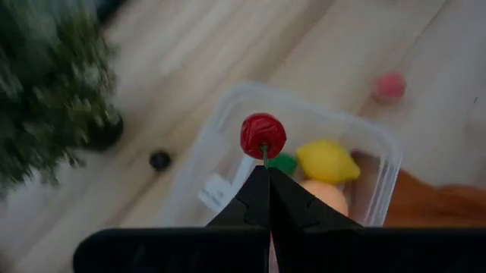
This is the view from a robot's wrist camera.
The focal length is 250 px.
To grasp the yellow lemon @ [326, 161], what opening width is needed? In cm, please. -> 5.4 cm
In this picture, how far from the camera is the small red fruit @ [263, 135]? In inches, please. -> 4.8 in
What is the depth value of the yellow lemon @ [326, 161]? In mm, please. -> 232 mm
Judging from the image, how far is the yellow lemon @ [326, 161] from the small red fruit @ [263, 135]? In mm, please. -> 131 mm
